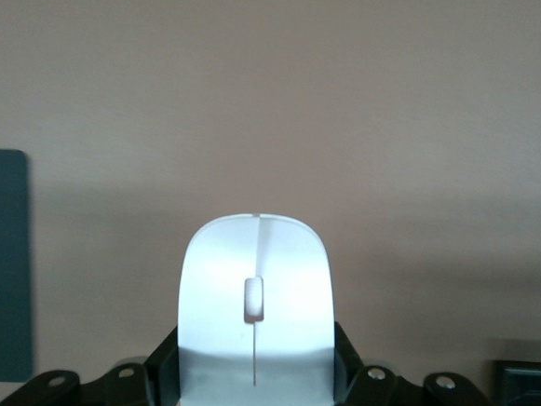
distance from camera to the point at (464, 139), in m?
0.295 m
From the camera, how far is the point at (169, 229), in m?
0.311 m
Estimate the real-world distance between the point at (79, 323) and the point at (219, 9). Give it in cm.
29.4 cm
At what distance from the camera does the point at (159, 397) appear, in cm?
11.9 cm
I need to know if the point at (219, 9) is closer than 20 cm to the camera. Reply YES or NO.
NO
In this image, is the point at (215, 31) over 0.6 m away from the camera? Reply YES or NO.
NO
